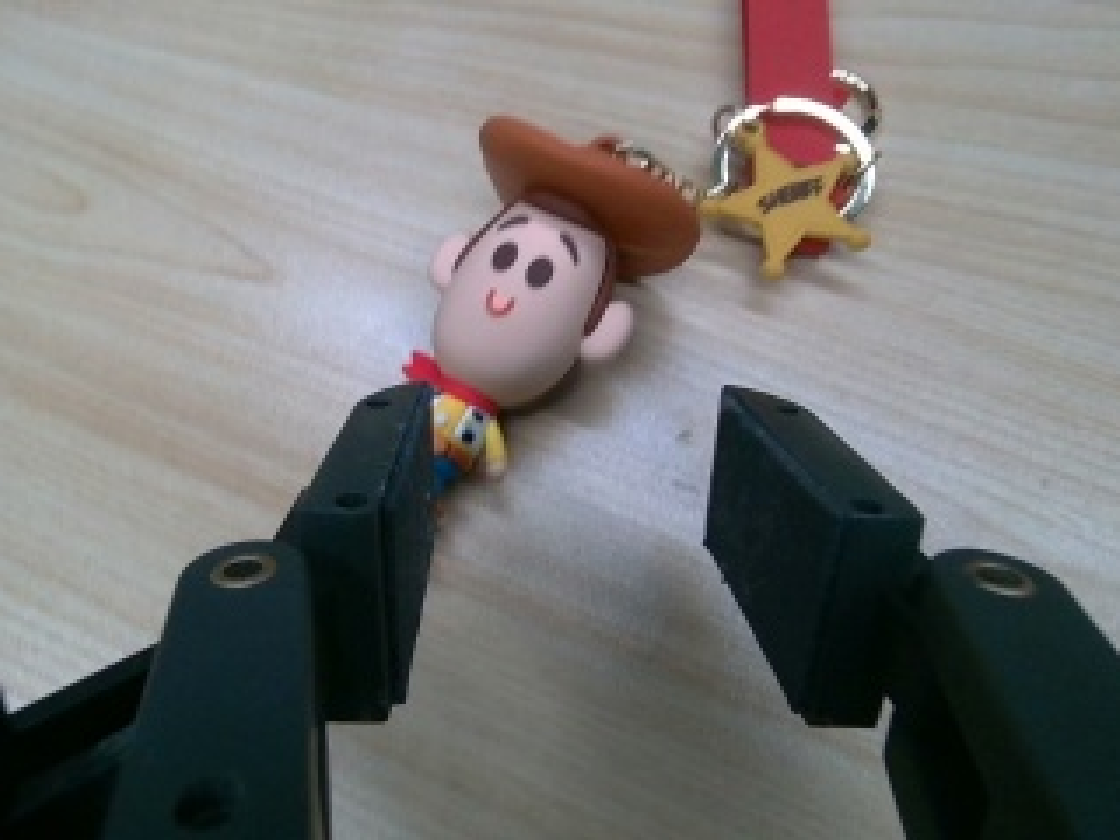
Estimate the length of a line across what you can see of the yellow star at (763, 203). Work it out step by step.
Actual span ~ 2.3 cm
Opposite edges: (715, 220), (841, 176)
Apparent span = sqrt((841 - 715)**2 + (220 - 176)**2) = 133 px
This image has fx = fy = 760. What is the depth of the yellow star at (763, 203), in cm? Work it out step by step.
Depth = focal length * actual span / apparent span = 760 * 2.3 / 133 = 13.1 cm
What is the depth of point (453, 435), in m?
0.118
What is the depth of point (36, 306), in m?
0.150
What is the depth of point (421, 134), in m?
0.165
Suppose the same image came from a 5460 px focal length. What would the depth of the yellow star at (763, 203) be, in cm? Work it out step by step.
Depth = focal length * actual span / apparent span = 5460 * 2.3 / 133 = 94.4 cm
